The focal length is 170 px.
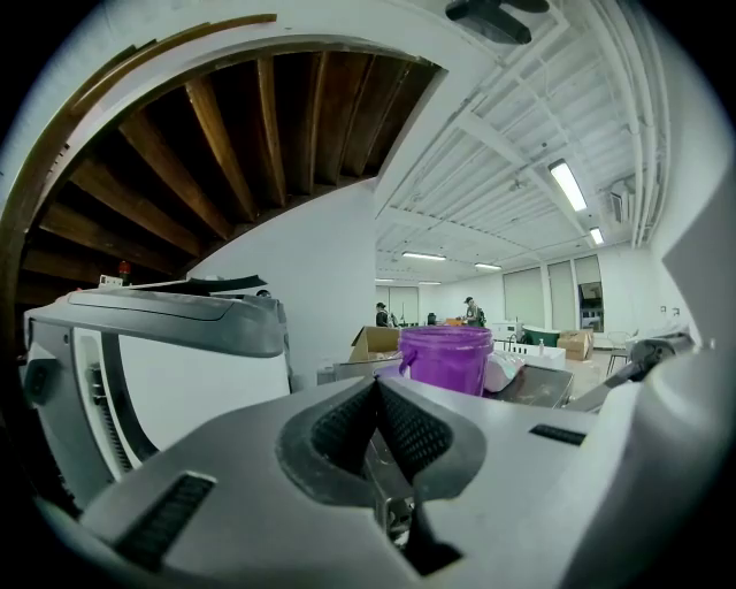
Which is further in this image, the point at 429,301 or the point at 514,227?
the point at 429,301

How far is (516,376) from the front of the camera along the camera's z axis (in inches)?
15.15

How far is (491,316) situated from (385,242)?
3953 millimetres

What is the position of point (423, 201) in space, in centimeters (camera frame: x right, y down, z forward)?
(74.3, -131.4, 231.0)

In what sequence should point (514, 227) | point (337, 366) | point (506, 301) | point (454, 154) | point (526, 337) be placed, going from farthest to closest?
point (506, 301) > point (526, 337) > point (514, 227) > point (454, 154) > point (337, 366)

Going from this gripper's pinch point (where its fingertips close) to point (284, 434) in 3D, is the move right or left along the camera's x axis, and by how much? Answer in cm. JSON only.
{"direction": "left", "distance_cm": 3.8}

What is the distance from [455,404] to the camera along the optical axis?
0.204ft

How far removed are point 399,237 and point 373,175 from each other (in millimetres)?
1933

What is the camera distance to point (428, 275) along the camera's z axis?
201.04 inches

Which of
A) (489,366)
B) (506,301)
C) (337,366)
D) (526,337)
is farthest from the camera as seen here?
(506,301)

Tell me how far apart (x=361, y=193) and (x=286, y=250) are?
38.43 inches

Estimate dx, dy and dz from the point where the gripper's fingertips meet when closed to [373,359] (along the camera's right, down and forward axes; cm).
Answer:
(-0.5, 37.1, 93.4)

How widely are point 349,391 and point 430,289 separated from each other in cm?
588.2

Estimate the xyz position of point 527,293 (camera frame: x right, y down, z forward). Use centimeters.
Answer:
(458.0, 6.2, 414.6)

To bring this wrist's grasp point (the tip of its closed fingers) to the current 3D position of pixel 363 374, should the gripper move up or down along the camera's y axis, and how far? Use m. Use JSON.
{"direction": "down", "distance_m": 0.207}

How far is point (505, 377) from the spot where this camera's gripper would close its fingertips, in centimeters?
38.0

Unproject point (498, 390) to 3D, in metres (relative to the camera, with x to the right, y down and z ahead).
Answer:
(0.294, 0.232, 0.321)

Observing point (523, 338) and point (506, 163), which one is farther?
point (523, 338)

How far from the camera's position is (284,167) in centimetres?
104.4

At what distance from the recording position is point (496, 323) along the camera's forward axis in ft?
14.99

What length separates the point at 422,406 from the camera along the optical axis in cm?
6.5

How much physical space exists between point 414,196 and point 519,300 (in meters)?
4.67

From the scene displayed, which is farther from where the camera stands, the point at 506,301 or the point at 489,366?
the point at 506,301

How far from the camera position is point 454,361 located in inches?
8.69

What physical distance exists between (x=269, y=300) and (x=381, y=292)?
461.9cm

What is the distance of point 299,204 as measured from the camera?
1.39 meters

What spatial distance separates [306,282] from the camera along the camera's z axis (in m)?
1.47
